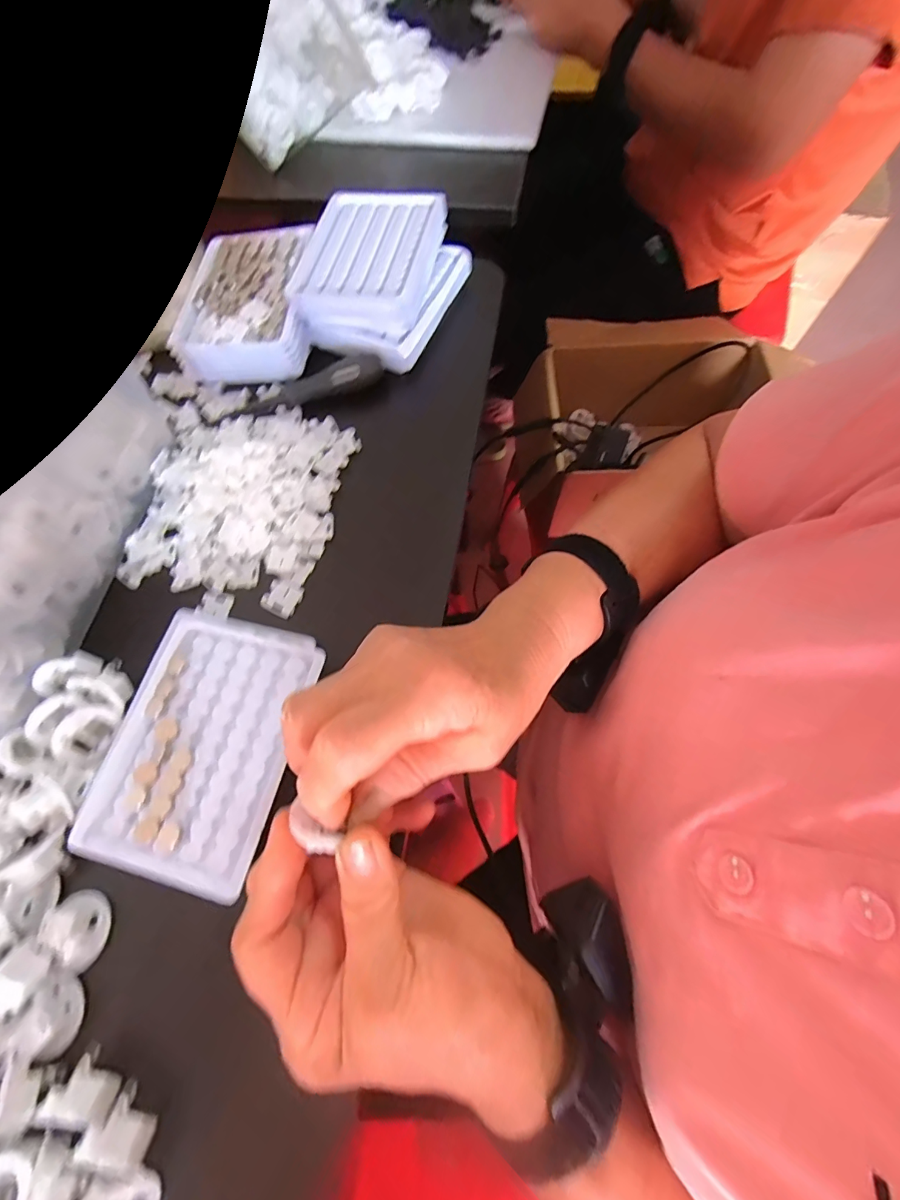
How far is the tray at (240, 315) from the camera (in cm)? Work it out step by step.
Opposite edges: (240, 233), (240, 385)
Real span ≈ 12.8 cm
Apparent span = 385 - 233 = 152 px
Focal length ≈ 450 px
Distance = focal length × real span / apparent span = 450 × 12.8 / 152 = 37.9 cm
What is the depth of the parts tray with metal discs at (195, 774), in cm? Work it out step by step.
Opposite edges: (245, 622), (151, 881)
Real span ≈ 15.6 cm
Apparent span = √((245 - 151)² + (881 - 622)²) = 276 px
Distance = focal length × real span / apparent span = 450 × 15.6 / 276 = 25.4 cm
